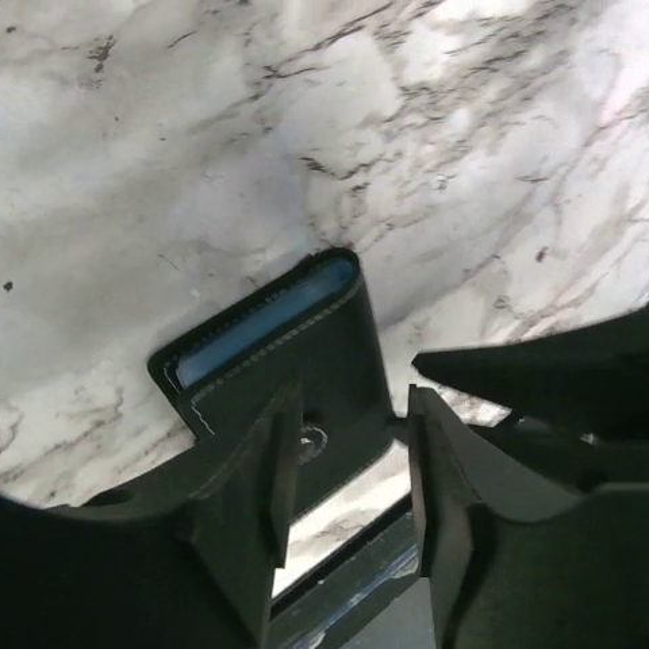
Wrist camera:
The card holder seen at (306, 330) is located 3.0cm from the end effector's fingertips.
